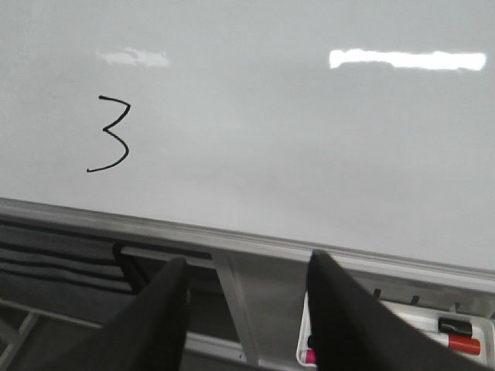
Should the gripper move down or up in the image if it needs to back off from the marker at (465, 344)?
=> up
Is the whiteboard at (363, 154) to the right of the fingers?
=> yes
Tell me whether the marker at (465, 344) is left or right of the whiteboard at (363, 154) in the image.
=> right
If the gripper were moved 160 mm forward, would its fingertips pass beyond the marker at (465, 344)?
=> no
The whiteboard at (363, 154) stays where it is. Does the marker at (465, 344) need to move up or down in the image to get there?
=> up
